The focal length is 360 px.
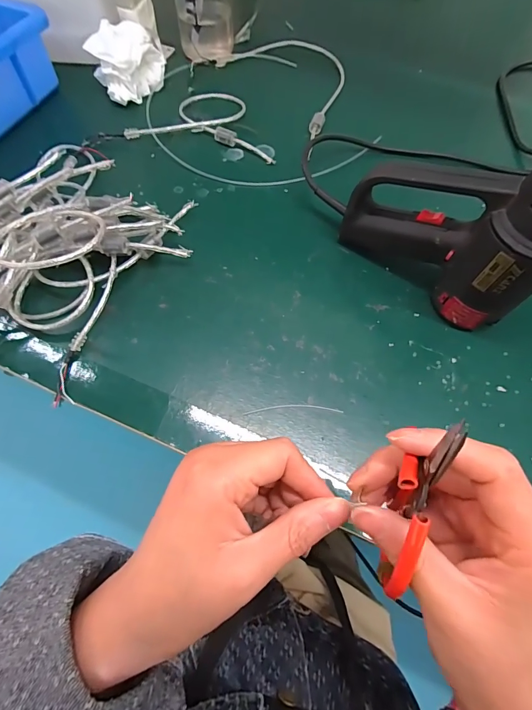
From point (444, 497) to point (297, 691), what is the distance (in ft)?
0.82

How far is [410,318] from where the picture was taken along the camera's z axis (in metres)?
0.36

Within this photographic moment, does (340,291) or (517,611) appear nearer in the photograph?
(517,611)

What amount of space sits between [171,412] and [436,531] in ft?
0.70

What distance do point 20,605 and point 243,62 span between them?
2.120 ft

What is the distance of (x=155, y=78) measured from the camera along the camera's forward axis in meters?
0.48

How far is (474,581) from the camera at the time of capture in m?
0.14

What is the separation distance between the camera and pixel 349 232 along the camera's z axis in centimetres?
37.3

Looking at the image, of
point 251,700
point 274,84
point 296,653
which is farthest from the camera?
point 274,84

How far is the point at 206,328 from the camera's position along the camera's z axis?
34.7 cm

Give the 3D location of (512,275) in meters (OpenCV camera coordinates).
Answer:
(0.192, -0.061, 0.280)

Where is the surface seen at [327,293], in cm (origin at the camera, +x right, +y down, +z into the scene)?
(6.3, -6.3, 36.9)

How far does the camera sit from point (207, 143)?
1.484ft

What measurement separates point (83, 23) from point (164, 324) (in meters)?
0.43

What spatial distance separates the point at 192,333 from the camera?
34.5cm

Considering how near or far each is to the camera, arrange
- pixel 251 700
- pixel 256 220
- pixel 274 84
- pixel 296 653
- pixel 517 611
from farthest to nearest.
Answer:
pixel 274 84, pixel 256 220, pixel 296 653, pixel 251 700, pixel 517 611

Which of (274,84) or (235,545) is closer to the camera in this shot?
(235,545)

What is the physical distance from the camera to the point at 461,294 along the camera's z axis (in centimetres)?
32.5

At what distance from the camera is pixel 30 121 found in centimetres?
46.5

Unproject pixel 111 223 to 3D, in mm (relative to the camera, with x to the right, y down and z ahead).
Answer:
(-144, -123, 336)

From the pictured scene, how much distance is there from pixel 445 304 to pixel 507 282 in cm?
6.4

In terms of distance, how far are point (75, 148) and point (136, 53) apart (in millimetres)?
144

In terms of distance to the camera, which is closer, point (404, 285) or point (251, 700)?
point (251, 700)
